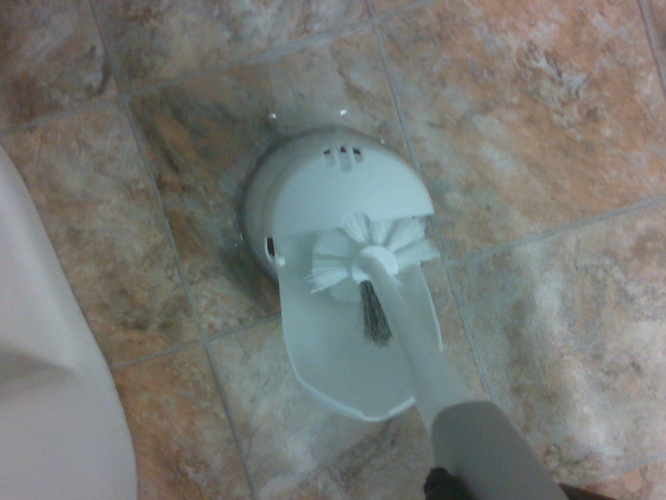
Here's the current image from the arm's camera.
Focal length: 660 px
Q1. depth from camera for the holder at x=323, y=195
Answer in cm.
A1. 32.9 cm.

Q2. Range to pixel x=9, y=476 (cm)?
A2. 39.5 cm.

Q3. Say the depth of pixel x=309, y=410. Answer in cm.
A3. 52.0 cm.

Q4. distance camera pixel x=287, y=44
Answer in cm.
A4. 49.9 cm.

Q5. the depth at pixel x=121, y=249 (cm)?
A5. 51.0 cm.

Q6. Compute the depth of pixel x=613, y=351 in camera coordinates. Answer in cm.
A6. 51.8 cm.

